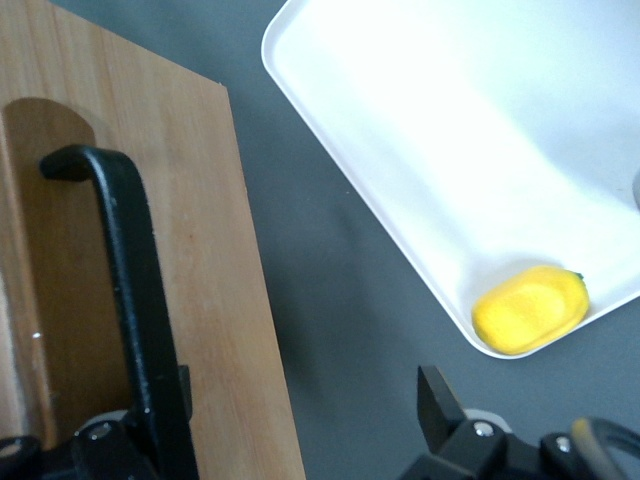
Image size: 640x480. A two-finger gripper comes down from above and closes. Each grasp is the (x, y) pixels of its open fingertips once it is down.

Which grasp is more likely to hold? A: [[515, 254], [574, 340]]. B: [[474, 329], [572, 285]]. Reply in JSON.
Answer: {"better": "A", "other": "finger_hits_object"}

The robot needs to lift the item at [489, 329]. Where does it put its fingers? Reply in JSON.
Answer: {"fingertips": [[500, 265], [556, 345]]}

